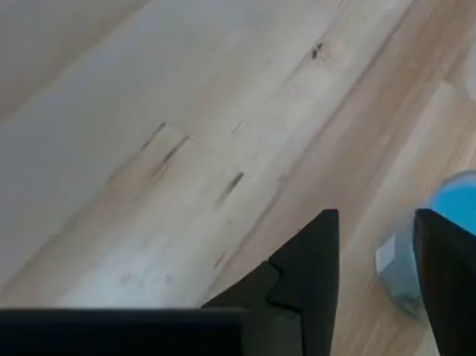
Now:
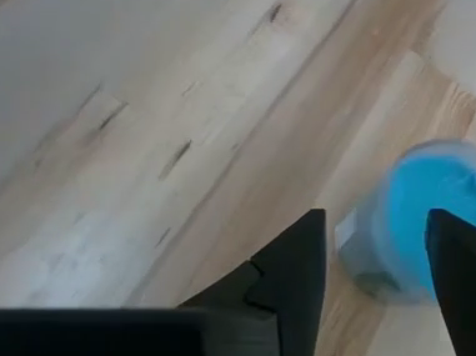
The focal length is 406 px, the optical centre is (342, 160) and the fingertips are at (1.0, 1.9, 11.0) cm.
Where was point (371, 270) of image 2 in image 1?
[410, 292]
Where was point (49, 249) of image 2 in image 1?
[121, 269]
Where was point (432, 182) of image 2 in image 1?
[468, 211]
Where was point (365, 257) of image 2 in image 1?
[404, 281]
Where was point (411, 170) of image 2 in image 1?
[447, 199]
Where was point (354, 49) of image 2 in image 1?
[391, 82]
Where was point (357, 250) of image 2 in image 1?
[397, 273]
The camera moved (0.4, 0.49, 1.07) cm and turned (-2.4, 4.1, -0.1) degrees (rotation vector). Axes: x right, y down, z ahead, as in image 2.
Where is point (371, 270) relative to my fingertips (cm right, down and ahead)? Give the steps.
Same point in image 1: (410, 292)
Lens distortion: small
With the camera's turn undone = (410, 292) rotated by (2.4, -4.1, 0.1) degrees = (380, 272)
Disparity in x = 380 - 371 = 9 px, too small to triangulate
Estimated depth: about 12.8 cm
Right of the camera = (x - centre x) * depth / focal length = (371 - 342) * 12.8 / 406 = 0.9 cm
Down from the camera = (y - centre y) * depth / focal length = (270 - 160) * 12.8 / 406 = 3.5 cm
Offset = (right, down, depth) - fingertips = (0.9, 3.5, 12.8) - (1.0, 1.9, 11.0) = (-0.1, 1.6, 1.8) cm
Between the fingers? no
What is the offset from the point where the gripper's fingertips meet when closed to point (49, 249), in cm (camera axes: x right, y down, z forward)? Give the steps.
Same point in image 1: (121, 269)
Lens distortion: small
With the camera's turn undone = (121, 269) rotated by (2.4, -4.1, 0.1) degrees = (84, 255)
Disparity in x = 84 - 49 = 35 px
Pixels from centre = 84 - 342 = -258 px
Depth = (focal length * move right - pixels from centre * move ahead) / disparity = (406 * 0.4 - (-258) * 1.07) / 35 = (162.4 - (-276.06)) / 35 = 438.46 / 35 = 12.5 cm
Right of the camera: about -9.2 cm
Down from the camera: about 2.8 cm
Offset = (right, down, depth) - fingertips = (-9.2, 2.8, 12.5) - (1.0, 1.9, 11.0) = (-10.2, 0.9, 1.5) cm
Between the fingers? no
